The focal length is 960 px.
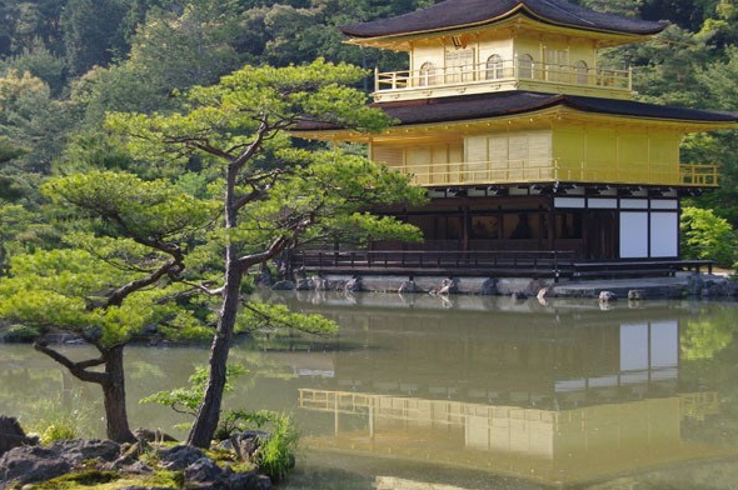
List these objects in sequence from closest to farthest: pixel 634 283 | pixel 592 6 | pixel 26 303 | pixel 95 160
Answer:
1. pixel 26 303
2. pixel 95 160
3. pixel 634 283
4. pixel 592 6

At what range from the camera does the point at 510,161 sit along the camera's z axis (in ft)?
91.4

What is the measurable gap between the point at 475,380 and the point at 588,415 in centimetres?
245

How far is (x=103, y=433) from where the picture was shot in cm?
1056

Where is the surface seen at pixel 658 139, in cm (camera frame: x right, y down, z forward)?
(893, -326, 2986)

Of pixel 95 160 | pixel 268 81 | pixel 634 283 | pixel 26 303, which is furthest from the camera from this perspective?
pixel 634 283

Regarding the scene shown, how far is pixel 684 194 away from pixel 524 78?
241 inches

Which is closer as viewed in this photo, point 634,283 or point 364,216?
point 364,216

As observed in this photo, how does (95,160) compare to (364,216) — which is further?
(95,160)

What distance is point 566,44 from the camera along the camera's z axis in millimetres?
30940

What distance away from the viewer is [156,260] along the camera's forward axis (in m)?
10.6

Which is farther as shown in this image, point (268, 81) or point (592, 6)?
point (592, 6)

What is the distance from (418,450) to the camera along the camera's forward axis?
9.67m

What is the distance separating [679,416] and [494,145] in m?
18.0

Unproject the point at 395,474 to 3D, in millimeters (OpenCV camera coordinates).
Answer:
(247, 2115, 8805)

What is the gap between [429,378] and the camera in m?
13.8

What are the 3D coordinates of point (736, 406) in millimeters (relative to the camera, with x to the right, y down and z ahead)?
(4436, 1959, 11649)

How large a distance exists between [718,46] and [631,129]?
906 inches

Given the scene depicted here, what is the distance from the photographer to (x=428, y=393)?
12.7 metres

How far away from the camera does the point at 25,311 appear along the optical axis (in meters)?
7.72

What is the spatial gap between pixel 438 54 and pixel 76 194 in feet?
82.4

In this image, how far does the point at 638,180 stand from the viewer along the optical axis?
27884mm

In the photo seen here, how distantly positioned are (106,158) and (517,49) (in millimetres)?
14914
